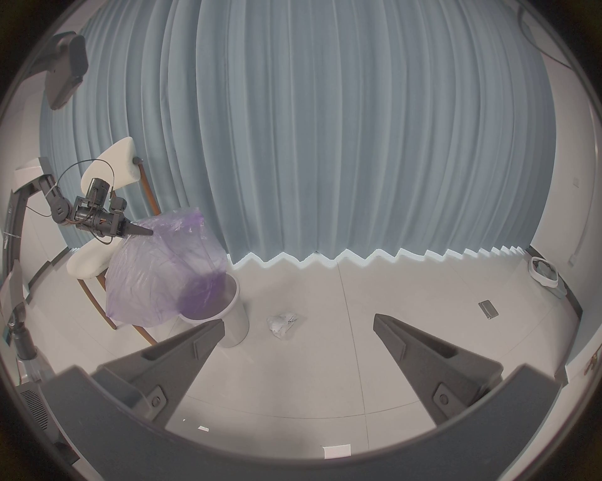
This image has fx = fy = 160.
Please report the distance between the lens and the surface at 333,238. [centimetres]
85.4 centimetres
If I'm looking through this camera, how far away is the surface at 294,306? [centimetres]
71.0 centimetres
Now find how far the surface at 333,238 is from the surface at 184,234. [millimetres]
677 millimetres
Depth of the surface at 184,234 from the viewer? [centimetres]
39.7 centimetres
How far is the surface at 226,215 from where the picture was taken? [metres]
0.804 metres
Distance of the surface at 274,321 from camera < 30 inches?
yep
